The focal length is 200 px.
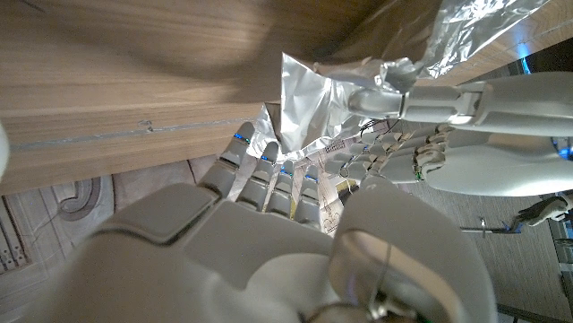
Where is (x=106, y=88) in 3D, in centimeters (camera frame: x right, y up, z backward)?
(-14.6, 5.9, -15.7)

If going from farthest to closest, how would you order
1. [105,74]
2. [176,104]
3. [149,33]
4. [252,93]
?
[252,93], [176,104], [105,74], [149,33]

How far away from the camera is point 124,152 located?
32.0 cm

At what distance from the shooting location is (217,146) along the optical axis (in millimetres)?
479

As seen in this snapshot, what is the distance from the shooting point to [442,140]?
0.169 metres

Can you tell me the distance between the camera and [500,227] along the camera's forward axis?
55.90 inches

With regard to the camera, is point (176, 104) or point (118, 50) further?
point (176, 104)

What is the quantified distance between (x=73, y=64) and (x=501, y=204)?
82.17 inches

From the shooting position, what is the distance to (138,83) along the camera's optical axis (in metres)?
0.163

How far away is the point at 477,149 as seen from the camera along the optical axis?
144mm

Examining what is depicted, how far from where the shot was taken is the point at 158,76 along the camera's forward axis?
0.163 metres

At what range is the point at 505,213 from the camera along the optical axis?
139.4cm

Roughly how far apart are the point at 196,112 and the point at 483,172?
290 millimetres

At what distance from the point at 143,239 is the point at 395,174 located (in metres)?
0.186

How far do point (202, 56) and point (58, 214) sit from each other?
494 mm

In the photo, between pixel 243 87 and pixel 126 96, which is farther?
pixel 243 87

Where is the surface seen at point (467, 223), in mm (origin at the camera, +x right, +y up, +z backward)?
(1404, -403, -1575)
